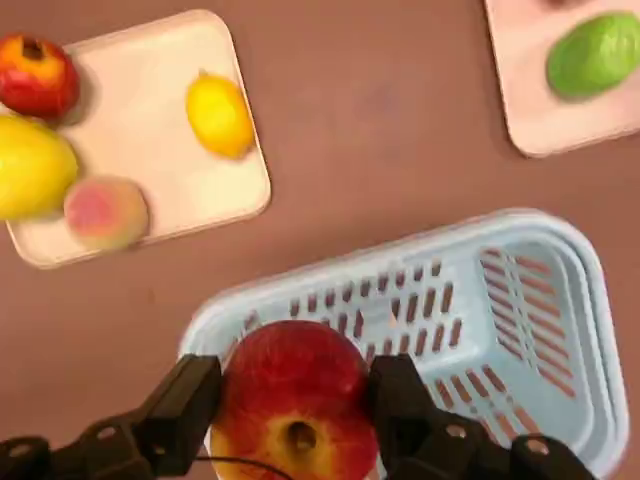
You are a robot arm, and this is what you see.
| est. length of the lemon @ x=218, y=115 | 84 mm. |
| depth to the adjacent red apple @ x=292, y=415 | 121 mm. |
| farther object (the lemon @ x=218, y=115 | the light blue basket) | The light blue basket. |
